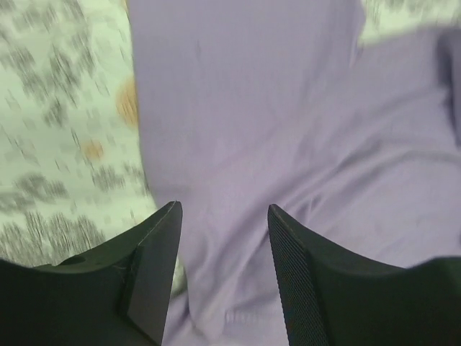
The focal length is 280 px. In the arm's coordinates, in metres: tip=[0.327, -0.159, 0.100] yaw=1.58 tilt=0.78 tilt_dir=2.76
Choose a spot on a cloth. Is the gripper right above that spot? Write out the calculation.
Cloth: pixel (351, 148)
Going straight down, the gripper lands at: (186, 180)
Gap right in the image ≈ 0.163 m
Gap up in the image ≈ 0.022 m
Image right, in the arm's axes = (cos(yaw), sin(yaw)) = (cos(1.58), sin(1.58)) = (-0.009, 1.000)
Image up, in the arm's axes = (-sin(yaw), cos(yaw)) = (-1.000, -0.009)
Move = gap right × image right + gap up × image up = 0.163 × (-0.009, 1.000) + 0.022 × (-1.000, -0.009) = (-0.023, 0.163) m
Target = tip + move = (0.327, -0.159) + (-0.023, 0.163) = (0.304, 0.004) m
Length of the move = √((-0.023)² + 0.163²) = 0.165 m
Lined up (within 0.02 m)? 0.165 ≥ 0.02, so no
